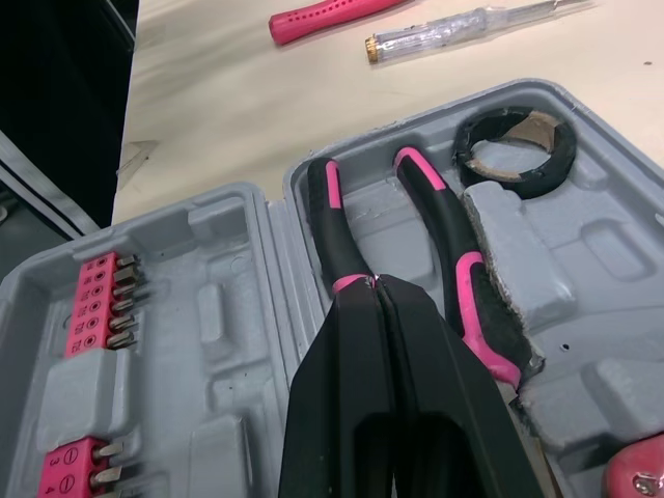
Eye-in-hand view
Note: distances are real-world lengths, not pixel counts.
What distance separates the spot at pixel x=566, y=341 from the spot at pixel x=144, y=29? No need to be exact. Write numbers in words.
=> forty-six centimetres
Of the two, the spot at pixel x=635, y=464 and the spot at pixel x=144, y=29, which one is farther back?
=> the spot at pixel x=144, y=29
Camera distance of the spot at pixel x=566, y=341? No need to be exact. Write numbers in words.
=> thirteen centimetres
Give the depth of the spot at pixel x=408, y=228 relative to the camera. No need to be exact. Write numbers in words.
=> seventeen centimetres
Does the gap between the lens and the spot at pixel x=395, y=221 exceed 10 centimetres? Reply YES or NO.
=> YES
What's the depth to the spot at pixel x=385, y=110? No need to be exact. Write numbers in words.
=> twenty-four centimetres
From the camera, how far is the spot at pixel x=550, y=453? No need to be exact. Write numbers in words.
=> ten centimetres
